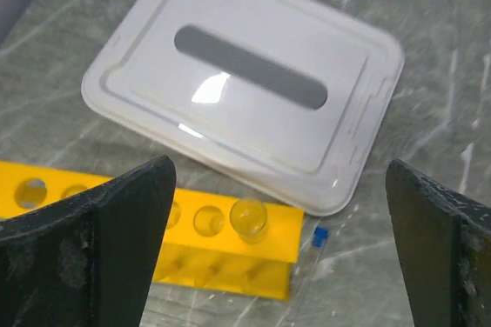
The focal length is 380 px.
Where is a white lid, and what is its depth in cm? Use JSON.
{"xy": [238, 70], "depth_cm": 38.7}
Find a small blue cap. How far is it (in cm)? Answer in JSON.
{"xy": [319, 236], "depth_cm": 35.2}
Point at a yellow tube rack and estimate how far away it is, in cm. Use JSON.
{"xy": [215, 262], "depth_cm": 33.1}
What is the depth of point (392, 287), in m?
0.352
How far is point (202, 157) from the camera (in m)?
0.360
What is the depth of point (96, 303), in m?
0.091
